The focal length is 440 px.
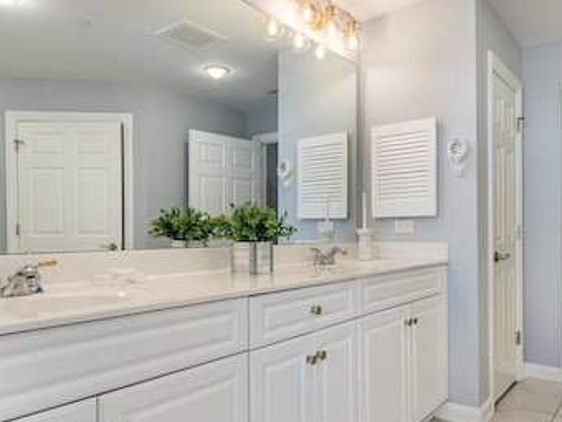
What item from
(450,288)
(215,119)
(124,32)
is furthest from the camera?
(450,288)

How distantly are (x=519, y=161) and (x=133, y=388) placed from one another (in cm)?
304

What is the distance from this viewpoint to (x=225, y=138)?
2.08m

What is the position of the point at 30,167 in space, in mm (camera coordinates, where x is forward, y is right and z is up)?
(1449, -808, 136)

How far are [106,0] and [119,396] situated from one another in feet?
4.46

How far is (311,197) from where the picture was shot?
251 centimetres

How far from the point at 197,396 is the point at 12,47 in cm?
120

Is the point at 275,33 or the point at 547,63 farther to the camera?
the point at 547,63

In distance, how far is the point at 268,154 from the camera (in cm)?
228

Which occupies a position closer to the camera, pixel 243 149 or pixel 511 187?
pixel 243 149

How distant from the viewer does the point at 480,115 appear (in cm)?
245

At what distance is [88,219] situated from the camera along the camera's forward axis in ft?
5.13

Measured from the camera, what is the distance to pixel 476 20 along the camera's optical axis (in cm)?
246

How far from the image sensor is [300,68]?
245 cm

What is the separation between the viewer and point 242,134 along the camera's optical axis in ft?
7.10

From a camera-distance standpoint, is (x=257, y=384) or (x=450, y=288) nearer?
(x=257, y=384)

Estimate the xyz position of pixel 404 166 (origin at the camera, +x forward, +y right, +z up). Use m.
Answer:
(2.60, 0.73, 0.26)

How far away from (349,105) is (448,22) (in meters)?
0.70

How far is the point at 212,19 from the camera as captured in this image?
6.44 ft

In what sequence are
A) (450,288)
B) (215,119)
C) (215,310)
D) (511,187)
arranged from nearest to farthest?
(215,310), (215,119), (450,288), (511,187)

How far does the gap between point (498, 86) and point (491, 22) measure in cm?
38

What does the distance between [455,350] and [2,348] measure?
2252 mm

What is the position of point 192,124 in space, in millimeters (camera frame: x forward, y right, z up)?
(1916, -377, 364)
